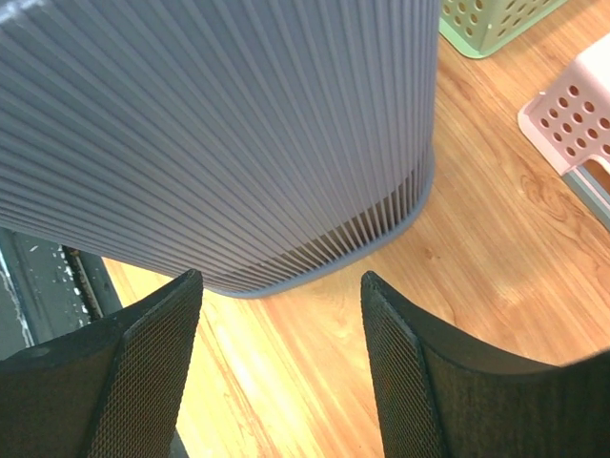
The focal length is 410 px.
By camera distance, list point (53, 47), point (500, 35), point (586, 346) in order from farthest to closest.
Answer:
1. point (500, 35)
2. point (586, 346)
3. point (53, 47)

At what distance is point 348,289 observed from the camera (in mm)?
344

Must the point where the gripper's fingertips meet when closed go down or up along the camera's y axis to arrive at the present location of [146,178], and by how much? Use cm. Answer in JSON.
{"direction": "up", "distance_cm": 3.6}

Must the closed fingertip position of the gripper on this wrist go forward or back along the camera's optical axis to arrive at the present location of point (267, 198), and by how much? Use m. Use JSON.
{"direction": "forward", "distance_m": 0.032}

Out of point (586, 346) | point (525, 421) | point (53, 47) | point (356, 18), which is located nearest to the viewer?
point (525, 421)

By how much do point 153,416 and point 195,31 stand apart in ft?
0.307

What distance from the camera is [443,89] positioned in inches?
14.14

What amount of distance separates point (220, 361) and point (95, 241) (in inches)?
8.58

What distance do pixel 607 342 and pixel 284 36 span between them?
0.326m

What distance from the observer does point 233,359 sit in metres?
0.352

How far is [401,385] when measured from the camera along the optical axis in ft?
0.298

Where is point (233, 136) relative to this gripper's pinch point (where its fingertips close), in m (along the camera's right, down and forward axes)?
(-0.014, -0.049, -0.015)

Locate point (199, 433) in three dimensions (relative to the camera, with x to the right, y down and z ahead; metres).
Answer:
(-0.090, 0.174, 0.346)

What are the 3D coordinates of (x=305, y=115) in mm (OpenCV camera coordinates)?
(0, -38, 139)

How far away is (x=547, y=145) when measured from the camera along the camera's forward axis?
32.9 centimetres

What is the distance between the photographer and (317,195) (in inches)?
7.78

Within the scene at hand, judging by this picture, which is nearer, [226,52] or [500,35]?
[226,52]

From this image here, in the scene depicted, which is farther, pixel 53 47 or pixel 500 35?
pixel 500 35

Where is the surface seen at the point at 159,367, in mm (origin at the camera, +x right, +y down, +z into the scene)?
(-37, 35, 103)

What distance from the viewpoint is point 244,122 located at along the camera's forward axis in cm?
13.1

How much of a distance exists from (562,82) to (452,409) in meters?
0.296

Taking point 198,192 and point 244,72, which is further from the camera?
point 198,192

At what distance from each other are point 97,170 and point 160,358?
0.062 m

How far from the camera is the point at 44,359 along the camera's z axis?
0.068 meters

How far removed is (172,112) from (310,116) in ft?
0.156

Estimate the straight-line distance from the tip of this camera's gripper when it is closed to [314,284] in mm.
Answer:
203

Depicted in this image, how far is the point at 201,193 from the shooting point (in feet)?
0.517
